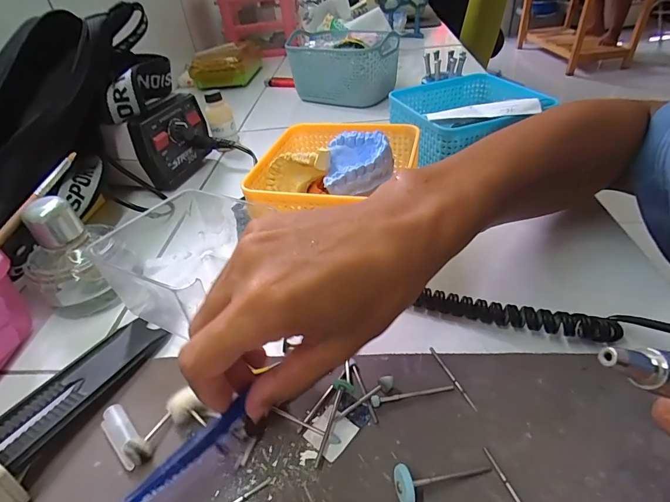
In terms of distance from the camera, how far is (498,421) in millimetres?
201

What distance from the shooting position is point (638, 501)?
169 millimetres

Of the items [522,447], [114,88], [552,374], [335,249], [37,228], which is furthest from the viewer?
[114,88]

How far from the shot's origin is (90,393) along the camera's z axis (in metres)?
0.23

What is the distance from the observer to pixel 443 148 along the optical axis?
0.35 m

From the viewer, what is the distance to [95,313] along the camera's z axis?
29.5cm

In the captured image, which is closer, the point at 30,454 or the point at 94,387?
the point at 30,454

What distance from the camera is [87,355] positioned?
0.25 metres

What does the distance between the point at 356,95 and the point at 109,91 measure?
330mm

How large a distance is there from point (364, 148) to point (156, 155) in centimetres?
23.6

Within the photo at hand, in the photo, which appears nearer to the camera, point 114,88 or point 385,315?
point 385,315

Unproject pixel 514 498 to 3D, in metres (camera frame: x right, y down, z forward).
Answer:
(0.082, 0.113, 0.173)

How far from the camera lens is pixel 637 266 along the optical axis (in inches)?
11.21

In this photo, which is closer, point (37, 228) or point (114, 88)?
point (37, 228)

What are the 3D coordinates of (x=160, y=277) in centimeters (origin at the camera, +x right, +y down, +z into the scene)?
(-14.3, 2.2, 31.1)

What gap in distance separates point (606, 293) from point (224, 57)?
0.71 m

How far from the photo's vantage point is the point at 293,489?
0.611 ft

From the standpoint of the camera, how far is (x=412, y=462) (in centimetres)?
19.0

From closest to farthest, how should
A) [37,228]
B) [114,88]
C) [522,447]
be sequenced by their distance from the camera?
[522,447], [37,228], [114,88]

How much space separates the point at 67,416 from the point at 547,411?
26.6 cm

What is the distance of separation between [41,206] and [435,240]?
27.3cm

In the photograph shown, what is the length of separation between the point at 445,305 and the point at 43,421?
9.85 inches

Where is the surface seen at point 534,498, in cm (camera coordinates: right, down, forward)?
(9.1, 11.3, 17.4)
